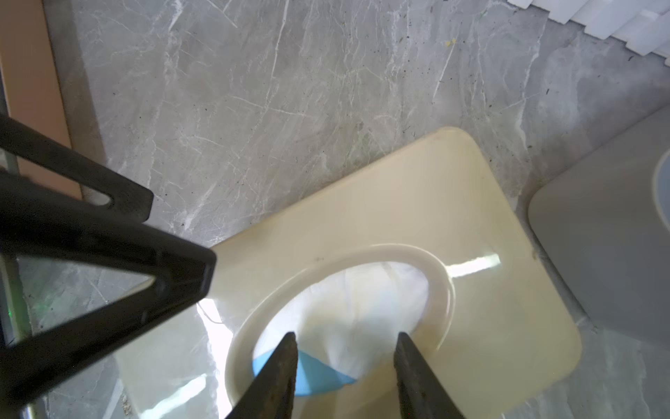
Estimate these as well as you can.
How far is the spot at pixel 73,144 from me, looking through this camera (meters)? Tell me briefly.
Relative to the camera, the spot at pixel 73,144 sits at a depth of 0.208 meters.
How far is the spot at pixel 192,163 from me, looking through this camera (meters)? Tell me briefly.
Relative to the camera, the spot at pixel 192,163 sits at a depth of 0.204 meters.
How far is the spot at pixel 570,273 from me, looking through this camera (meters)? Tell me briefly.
Relative to the camera, the spot at pixel 570,273 sits at a depth of 0.171 meters.
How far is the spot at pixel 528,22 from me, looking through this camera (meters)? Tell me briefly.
Relative to the camera, the spot at pixel 528,22 sits at a depth of 0.220 meters.
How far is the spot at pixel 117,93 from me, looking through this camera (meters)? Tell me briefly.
Relative to the camera, the spot at pixel 117,93 sits at a depth of 0.212 meters.
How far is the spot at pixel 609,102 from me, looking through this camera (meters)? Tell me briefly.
Relative to the camera, the spot at pixel 609,102 sits at a depth of 0.211 meters.
